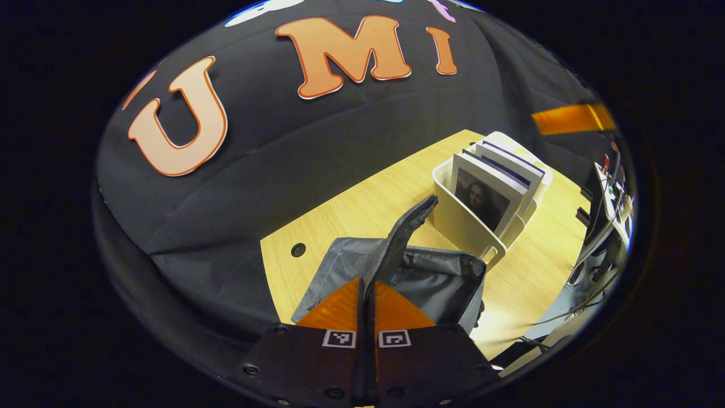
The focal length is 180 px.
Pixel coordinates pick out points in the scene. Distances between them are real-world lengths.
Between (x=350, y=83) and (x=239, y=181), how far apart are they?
1.494ft

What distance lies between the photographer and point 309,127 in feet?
1.450

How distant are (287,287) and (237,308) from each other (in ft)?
1.445

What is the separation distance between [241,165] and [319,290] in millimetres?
435

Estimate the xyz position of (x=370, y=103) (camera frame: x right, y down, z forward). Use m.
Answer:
(0.028, -0.369, 0.480)

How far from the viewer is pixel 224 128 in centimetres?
30.7

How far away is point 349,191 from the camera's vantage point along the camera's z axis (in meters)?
0.699

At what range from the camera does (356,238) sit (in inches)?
19.93

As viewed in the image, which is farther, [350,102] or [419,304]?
[350,102]

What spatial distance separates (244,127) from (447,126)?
0.863 metres

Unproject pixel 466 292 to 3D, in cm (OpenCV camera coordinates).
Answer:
(23.3, 21.4, 31.1)

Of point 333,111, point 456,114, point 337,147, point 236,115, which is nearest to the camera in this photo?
point 236,115

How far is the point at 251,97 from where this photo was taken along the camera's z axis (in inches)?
11.60

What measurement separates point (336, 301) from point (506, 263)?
49.1cm

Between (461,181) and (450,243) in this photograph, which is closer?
(461,181)

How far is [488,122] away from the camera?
2.779ft

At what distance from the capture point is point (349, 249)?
48.0 centimetres

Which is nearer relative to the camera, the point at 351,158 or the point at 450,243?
the point at 450,243

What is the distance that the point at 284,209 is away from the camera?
603 millimetres

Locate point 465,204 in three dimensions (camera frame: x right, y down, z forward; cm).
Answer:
(24.1, -1.0, 37.0)

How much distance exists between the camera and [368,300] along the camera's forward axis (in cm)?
10.3

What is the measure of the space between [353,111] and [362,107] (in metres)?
0.032

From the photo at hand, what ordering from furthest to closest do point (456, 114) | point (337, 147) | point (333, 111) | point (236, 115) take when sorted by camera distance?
point (456, 114) → point (337, 147) → point (333, 111) → point (236, 115)
